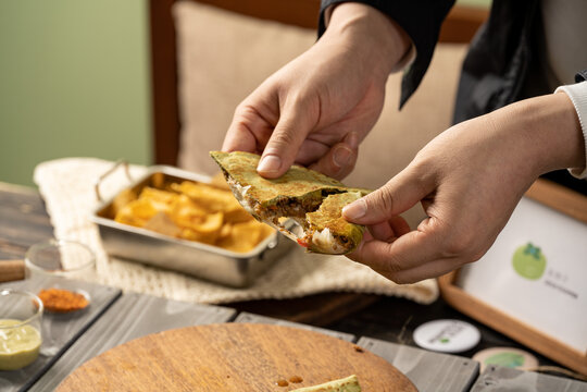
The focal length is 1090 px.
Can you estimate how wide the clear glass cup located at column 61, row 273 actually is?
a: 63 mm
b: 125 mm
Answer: a
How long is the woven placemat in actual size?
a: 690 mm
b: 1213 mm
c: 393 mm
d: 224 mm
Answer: c
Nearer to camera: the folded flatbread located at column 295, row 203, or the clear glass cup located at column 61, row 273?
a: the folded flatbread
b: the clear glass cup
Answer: a
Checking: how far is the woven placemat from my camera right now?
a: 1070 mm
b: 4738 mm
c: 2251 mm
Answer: a
